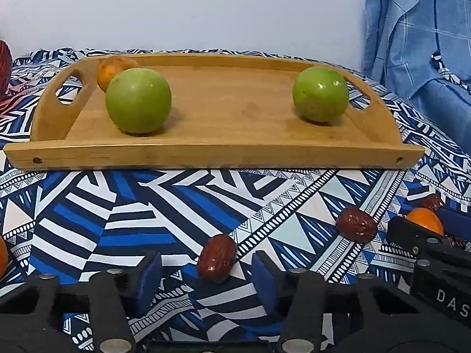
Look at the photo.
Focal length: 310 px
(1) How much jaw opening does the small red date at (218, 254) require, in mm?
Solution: 19 millimetres
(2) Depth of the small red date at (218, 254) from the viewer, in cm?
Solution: 17.1 centimetres
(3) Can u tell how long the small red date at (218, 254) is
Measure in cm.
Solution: 2.9 centimetres
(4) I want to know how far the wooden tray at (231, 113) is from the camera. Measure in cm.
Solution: 31.3 centimetres
